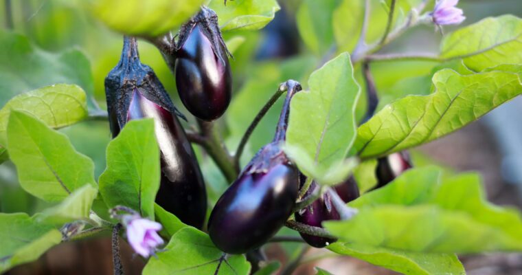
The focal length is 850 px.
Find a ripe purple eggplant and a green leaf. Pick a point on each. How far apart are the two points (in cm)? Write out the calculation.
Ripe purple eggplant: at (168, 129), depth ≈ 62.4 cm
Green leaf: at (323, 119), depth ≈ 58.2 cm
Difference in the image plane ≈ 11.1 cm
Depth difference = 62.4 - 58.2 = 4.2 cm
Total distance = sqrt(difference in the image plane^2 + depth difference^2) = sqrt(11.1^2 + 4.2^2) = 11.9 cm
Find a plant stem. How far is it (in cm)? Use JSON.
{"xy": [255, 125], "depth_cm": 67.0}
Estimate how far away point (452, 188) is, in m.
0.51
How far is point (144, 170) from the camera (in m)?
0.58
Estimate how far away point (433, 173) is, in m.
0.54
